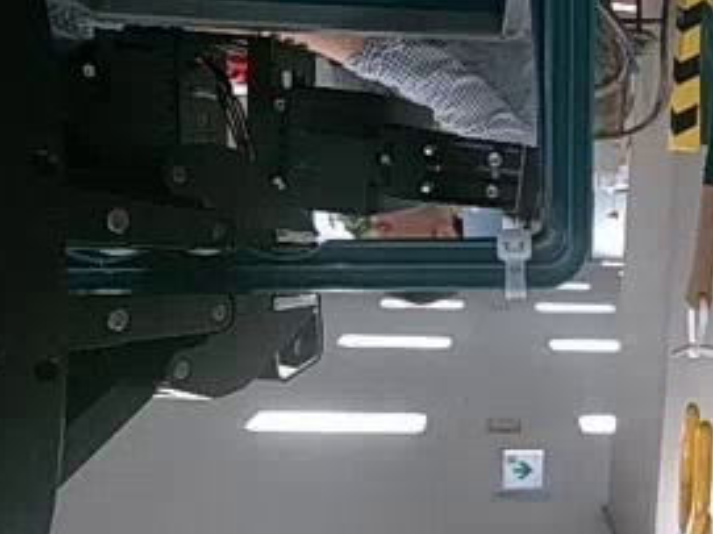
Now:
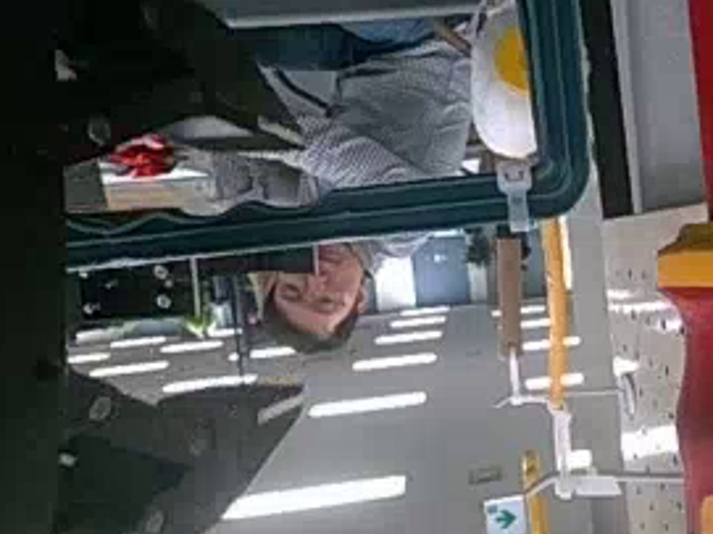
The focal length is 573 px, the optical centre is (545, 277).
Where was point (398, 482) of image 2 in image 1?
[419, 420]
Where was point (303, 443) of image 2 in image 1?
[331, 370]
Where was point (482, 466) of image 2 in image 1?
[503, 417]
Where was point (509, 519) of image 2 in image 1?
[525, 471]
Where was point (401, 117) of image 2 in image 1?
[506, 54]
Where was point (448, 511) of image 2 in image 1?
[464, 455]
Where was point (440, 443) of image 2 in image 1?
[463, 388]
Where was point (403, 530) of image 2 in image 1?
[419, 466]
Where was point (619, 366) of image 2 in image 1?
out of view
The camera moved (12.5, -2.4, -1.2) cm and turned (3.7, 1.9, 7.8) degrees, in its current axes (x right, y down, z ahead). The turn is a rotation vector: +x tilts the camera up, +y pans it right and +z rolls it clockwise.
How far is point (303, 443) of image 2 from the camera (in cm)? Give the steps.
Same point in image 1: (331, 370)
Lens distortion: small
Corrected for the turn = (331, 370) rotated by (-3.7, -1.9, -7.8) degrees = (323, 440)
Parallax in x = 323 − 303 = 20 px
Pixels from centre = 323 − 545 = -222 px
Depth = (focal length × move right − pixels from centre × move ahead) / parallax = (573 × 12.5 − (-222) × (-1.2)) / 20 = (7162.5 − 266.4) / 20 = 6896.1 / 20 = 344.8 cm
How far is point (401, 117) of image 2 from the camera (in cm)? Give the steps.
Same point in image 1: (506, 54)
Lens distortion: small
Corrected for the turn = (506, 54) rotated by (-3.7, -1.9, -7.8) degrees = (461, 103)
Parallax in x = 461 − 401 = 60 px
Pixels from centre = 461 − 545 = -84 px
Depth = (focal length × move right − pixels from centre × move ahead) / parallax = (573 × 12.5 − (-84) × (-1.2)) / 60 = (7162.5 − 100.8) / 60 = 7061.7 / 60 = 117.7 cm
